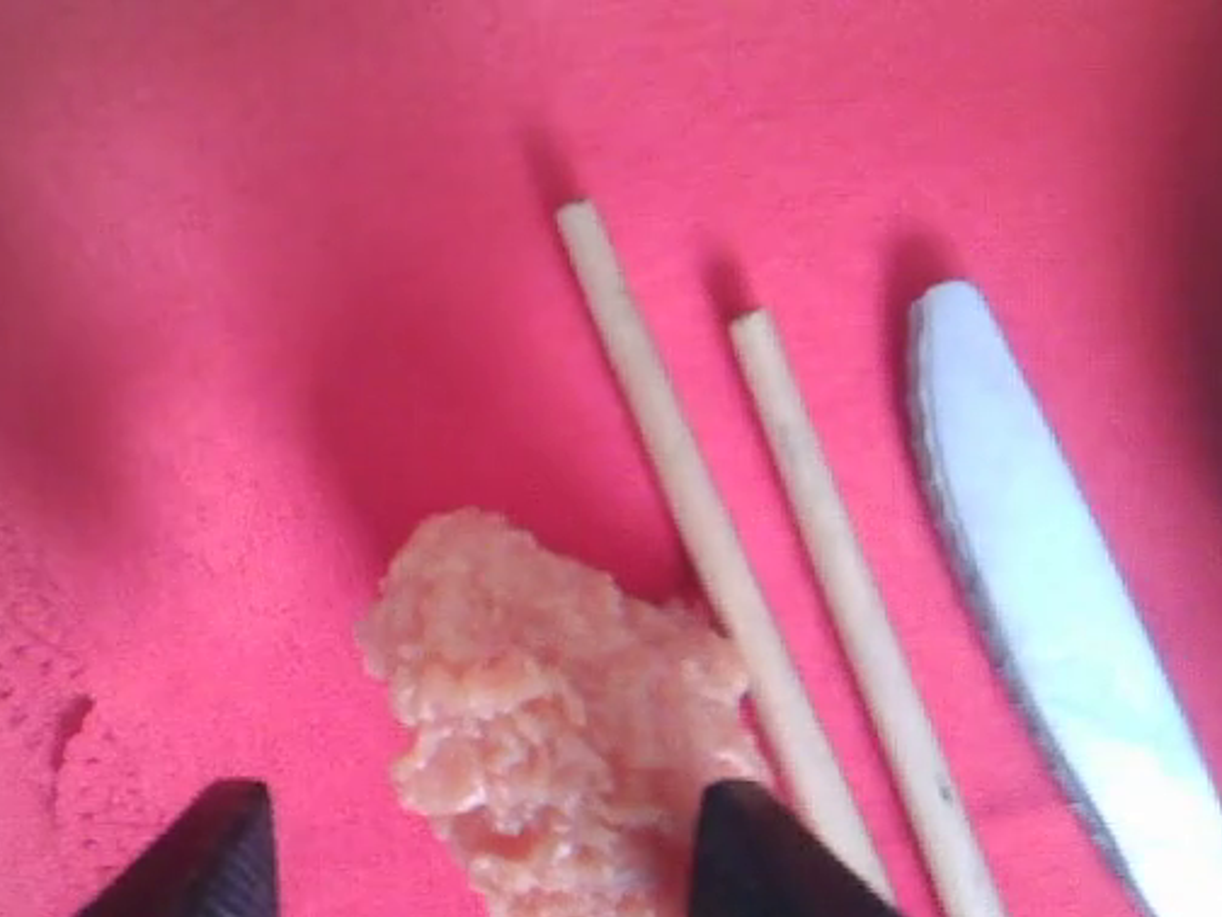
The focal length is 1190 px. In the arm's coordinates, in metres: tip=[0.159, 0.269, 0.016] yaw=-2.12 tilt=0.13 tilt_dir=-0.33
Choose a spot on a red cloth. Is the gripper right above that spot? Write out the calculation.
Red cloth: pixel (127, 309)
Where the gripper would land: (477, 826)
Offset right in the picture ~ -0.042 m
Offset up in the picture ~ 0.052 m
Picture right, in the arm's axes = (cos(yaw), sin(yaw)) = (cos(-2.12), sin(-2.12)) = (-0.522, -0.853)
Picture up, in the arm's axes = (-sin(yaw), cos(yaw)) = (0.853, -0.522)
Move = offset right * picture right + offset up * picture up = -0.042 * (-0.522, -0.853) + 0.052 * (0.853, -0.522) = (0.066, 0.009) m
New position = tip + move = (0.159, 0.269) + (0.066, 0.009) = (0.225, 0.278) m
Distance to move = sqrt(0.066**2 + 0.009**2) = 0.067 m
Lined up (within 0.02 m)? 0.067 >= 0.02, so no
